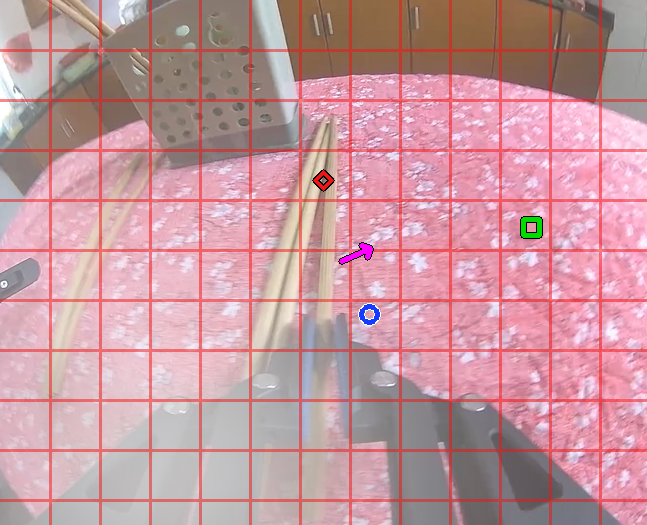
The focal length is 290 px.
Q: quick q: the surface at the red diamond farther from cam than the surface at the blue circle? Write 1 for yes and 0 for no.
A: 1
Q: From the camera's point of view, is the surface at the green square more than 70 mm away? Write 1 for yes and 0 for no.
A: 1
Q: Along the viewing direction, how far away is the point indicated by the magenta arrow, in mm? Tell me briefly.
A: Close to 150 mm.
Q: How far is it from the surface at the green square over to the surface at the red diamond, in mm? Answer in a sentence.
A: I'd say 136 mm.
